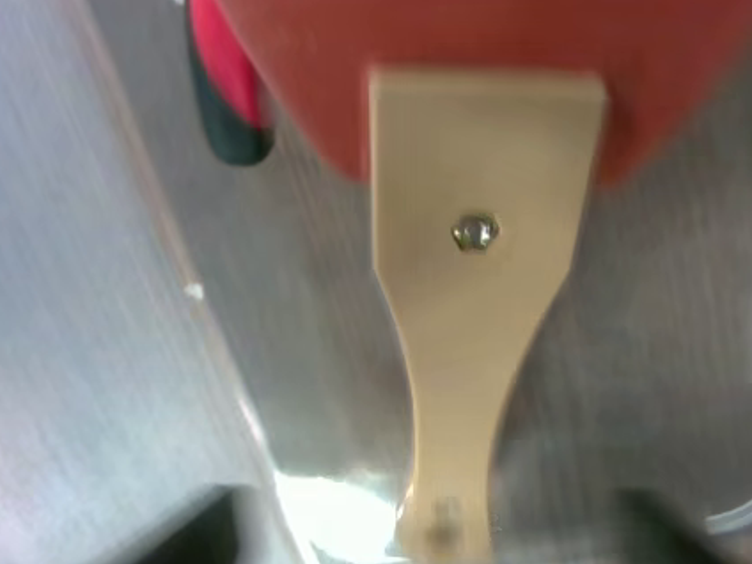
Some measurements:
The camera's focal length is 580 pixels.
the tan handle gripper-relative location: right: 0.8 centimeters, up: 6.0 centimeters, forward: 0.3 centimeters
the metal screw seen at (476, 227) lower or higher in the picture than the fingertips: higher
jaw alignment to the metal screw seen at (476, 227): right: 0.7 centimeters, up: 4.8 centimeters
